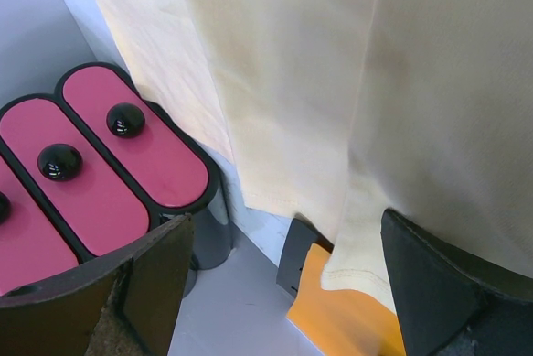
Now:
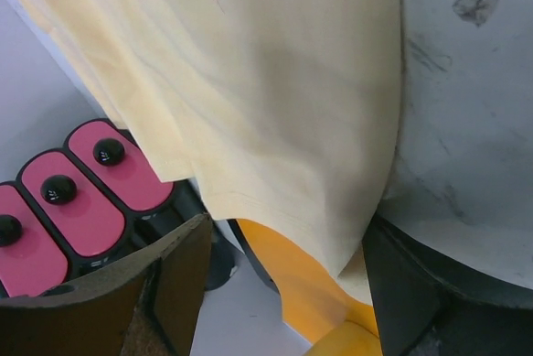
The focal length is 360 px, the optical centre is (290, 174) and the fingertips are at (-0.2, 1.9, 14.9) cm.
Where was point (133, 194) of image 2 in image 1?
[157, 183]
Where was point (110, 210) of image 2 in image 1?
[127, 197]
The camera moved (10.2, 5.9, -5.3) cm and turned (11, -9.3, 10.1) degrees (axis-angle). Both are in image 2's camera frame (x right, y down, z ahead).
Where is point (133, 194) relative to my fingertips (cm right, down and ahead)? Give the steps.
In image 1: (157, 183)
Lens distortion: small
Corrected for the turn = (157, 183) rotated by (-11, 9.3, -10.1) degrees = (227, 269)
Parallax in x = 227 − 133 = 94 px
Pixels from centre = 227 − 290 = -63 px
Depth = (focal length × move right − pixels from centre × move ahead) ÷ parallax = (360 × 10.2 − (-63) × (-5.3)) ÷ 94 = (3672 − 333.9) ÷ 94 = 3338.1 ÷ 94 = 35.5 cm
Right of the camera ≈ -15.7 cm
Down from the camera ≈ 2.0 cm
Offset = (right, down, depth) − fingertips = (-15.7, 2.0, 35.5) − (-0.2, 1.9, 14.9) = (-15.5, 0.1, 20.6) cm
Between the fingers? no
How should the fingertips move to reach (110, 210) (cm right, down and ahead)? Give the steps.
In image 1: (127, 197)
Lens distortion: small
Corrected for the turn = (127, 197) rotated by (-11, 9.3, -10.1) degrees = (201, 288)
Parallax in x = 201 − 110 = 91 px
Pixels from centre = 201 − 290 = -89 px
Depth = (focal length × move right − pixels from centre × move ahead) ÷ parallax = (360 × 10.2 − (-89) × (-5.3)) ÷ 91 = (3672 − 471.7) ÷ 91 = 3200.3 ÷ 91 = 35.2 cm
Right of the camera ≈ -17.8 cm
Down from the camera ≈ 3.5 cm
Offset = (right, down, depth) − fingertips = (-17.8, 3.5, 35.2) − (-0.2, 1.9, 14.9) = (-17.6, 1.6, 20.3) cm
Between the fingers? no
